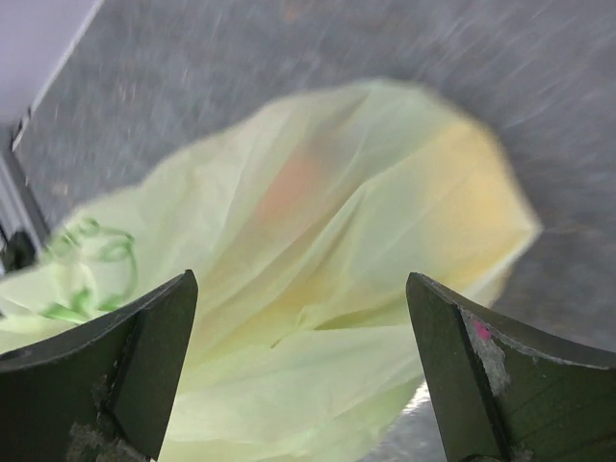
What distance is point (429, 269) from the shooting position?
28.2cm

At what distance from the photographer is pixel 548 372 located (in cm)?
6.4

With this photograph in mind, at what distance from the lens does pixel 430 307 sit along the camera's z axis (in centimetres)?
12.4

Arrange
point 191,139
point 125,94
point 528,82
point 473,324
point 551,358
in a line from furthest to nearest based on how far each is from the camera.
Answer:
point 125,94, point 191,139, point 528,82, point 473,324, point 551,358

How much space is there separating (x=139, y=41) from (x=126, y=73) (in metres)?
0.042

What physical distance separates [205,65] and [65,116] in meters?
0.257

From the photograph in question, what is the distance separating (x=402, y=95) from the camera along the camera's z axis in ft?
1.016

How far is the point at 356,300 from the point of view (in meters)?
0.287

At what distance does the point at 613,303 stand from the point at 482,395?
9.09 inches

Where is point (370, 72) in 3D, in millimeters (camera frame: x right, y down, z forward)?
(56, -141, 330)

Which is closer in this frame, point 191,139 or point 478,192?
point 478,192

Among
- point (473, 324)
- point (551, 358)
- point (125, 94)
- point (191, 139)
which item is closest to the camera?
point (551, 358)

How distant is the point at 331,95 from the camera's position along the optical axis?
334 mm

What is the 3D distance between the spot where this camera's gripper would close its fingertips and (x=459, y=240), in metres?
0.174

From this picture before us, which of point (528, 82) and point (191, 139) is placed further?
point (191, 139)

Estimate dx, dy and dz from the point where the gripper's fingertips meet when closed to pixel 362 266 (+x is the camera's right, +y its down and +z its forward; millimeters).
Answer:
(45, 5, 141)

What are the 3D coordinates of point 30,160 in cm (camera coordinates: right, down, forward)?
(-41.9, -10.9, 56.6)

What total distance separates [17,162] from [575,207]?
0.727 meters

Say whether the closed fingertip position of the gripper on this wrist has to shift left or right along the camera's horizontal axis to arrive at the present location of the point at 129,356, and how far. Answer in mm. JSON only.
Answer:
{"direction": "left", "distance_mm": 42}

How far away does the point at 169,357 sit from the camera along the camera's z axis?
120 millimetres

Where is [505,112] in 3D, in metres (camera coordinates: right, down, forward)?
(0.151, -0.091, 0.282)

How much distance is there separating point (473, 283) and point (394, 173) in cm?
10.1

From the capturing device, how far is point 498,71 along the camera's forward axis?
28.5 cm

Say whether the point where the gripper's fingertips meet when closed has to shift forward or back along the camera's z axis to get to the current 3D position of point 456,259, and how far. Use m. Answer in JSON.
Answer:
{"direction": "forward", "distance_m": 0.129}

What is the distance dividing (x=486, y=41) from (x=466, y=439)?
29.5 cm

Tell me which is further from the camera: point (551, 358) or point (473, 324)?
point (473, 324)

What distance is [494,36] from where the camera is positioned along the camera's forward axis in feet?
0.942
